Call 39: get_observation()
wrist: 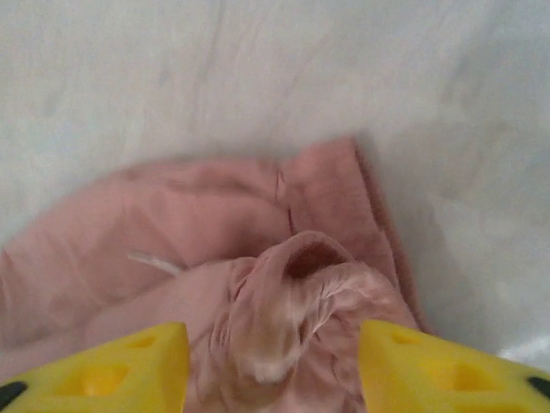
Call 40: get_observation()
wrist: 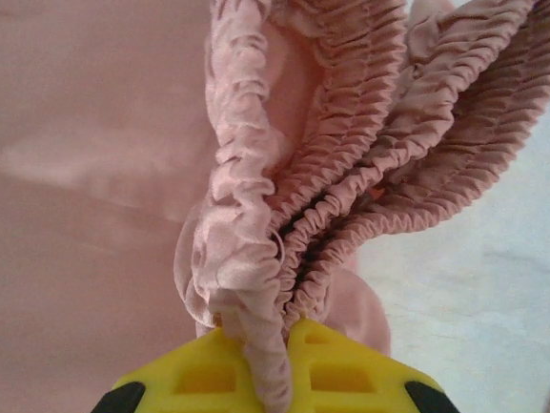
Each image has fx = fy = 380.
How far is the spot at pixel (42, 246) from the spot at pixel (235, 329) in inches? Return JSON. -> {"value_in": 7.3}
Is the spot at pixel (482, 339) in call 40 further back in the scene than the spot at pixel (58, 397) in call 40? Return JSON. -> {"value": true}
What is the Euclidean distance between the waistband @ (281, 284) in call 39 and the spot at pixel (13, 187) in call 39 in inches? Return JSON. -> {"value_in": 12.4}
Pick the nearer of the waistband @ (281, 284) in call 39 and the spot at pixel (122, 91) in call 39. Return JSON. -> {"value": "waistband @ (281, 284) in call 39"}
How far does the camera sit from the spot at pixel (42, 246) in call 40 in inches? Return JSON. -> {"value_in": 8.2}
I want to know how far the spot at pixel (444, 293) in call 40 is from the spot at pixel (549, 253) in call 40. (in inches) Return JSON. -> {"value_in": 6.7}
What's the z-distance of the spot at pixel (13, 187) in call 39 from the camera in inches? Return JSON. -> {"value_in": 13.3}
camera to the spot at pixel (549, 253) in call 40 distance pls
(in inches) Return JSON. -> {"value_in": 17.0}
